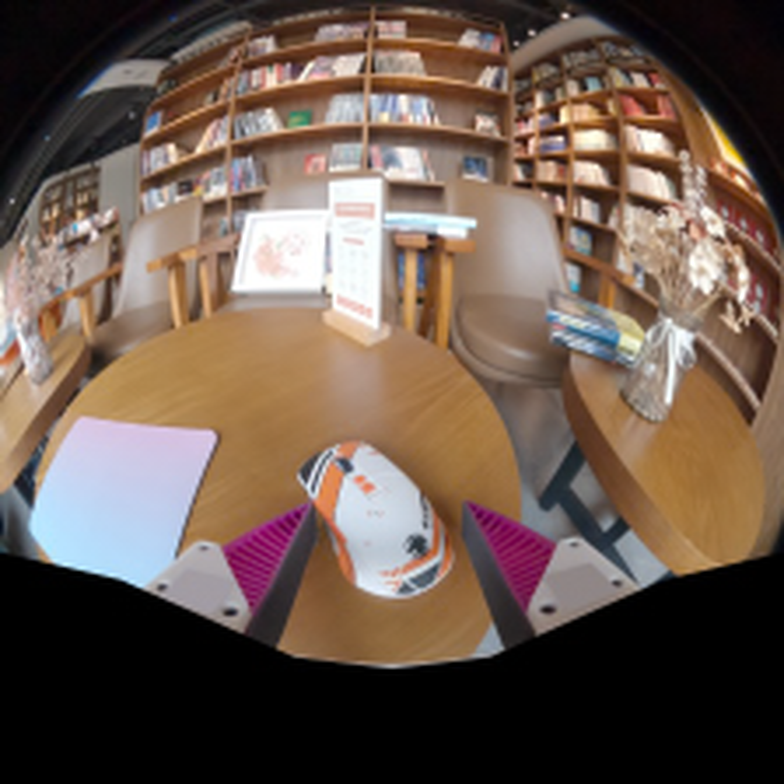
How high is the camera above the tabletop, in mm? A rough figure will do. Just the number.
191
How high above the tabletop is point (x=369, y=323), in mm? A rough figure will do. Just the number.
22
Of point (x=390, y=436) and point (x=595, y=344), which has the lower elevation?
point (x=390, y=436)
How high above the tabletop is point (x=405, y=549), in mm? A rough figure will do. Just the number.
32
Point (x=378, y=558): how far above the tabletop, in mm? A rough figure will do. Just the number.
29
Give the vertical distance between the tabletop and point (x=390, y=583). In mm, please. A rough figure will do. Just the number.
19
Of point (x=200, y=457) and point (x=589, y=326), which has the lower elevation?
point (x=200, y=457)
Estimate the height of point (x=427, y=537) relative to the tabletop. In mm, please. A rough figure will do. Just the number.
31
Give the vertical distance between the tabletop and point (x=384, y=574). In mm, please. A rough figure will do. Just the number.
23
